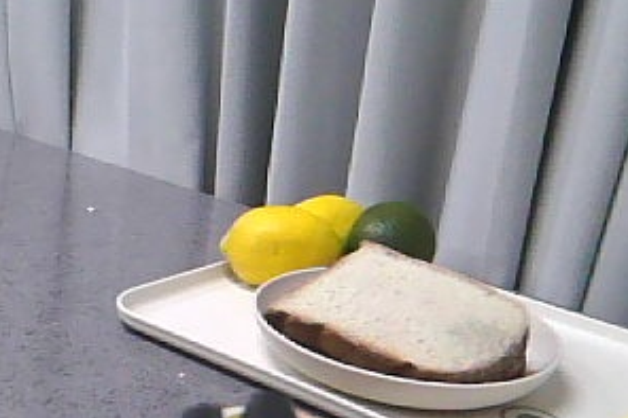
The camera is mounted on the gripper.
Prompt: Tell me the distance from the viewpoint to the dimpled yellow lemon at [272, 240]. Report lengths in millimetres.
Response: The depth is 756 mm.

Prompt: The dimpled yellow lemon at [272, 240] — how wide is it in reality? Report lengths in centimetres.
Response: The dimpled yellow lemon at [272, 240]: about 5.2 cm.

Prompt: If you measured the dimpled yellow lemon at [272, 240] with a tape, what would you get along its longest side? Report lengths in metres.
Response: Best guess, 0.078 m.

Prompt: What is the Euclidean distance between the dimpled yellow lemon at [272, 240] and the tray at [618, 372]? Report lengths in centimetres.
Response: My estimate is 24.8 cm.

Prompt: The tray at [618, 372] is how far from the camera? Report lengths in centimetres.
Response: 69.1 cm, roughly.

